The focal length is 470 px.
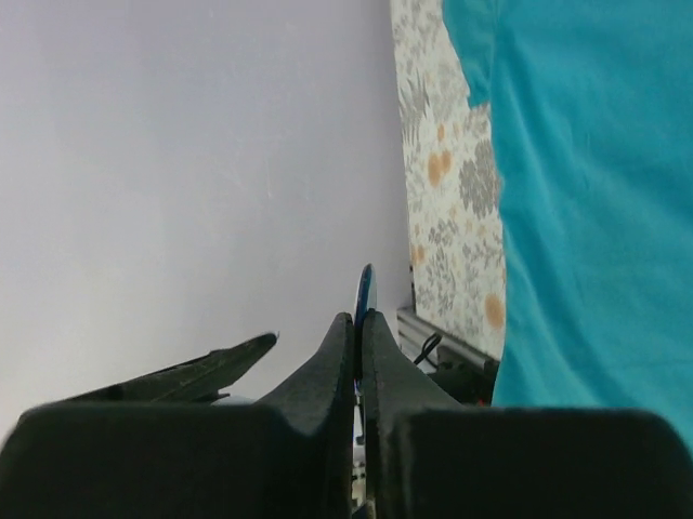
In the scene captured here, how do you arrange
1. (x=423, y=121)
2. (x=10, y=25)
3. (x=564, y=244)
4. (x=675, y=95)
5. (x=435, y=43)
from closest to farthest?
(x=675, y=95) → (x=564, y=244) → (x=435, y=43) → (x=423, y=121) → (x=10, y=25)

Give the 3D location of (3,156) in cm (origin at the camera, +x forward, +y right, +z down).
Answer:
(72.8, -52.3, -15.8)

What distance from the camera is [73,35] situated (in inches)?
28.78

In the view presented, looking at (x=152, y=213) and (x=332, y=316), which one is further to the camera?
(x=332, y=316)

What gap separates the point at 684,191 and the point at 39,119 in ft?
2.743

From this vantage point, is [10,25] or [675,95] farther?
[10,25]

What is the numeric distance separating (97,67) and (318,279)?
48.9cm

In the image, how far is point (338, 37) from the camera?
2.667 feet

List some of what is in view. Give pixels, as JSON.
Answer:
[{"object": "brooch", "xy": [364, 290]}]

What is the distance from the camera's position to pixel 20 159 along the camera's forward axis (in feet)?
2.405

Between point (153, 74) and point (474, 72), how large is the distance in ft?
1.748

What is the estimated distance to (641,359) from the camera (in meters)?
0.312

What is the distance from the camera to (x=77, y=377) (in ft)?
2.564

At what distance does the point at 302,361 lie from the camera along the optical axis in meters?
0.856

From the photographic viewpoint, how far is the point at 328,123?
2.703ft

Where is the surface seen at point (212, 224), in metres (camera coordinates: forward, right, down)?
(0.801, -0.225, -0.059)

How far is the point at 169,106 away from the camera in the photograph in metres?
0.769

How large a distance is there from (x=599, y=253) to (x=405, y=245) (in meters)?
0.538
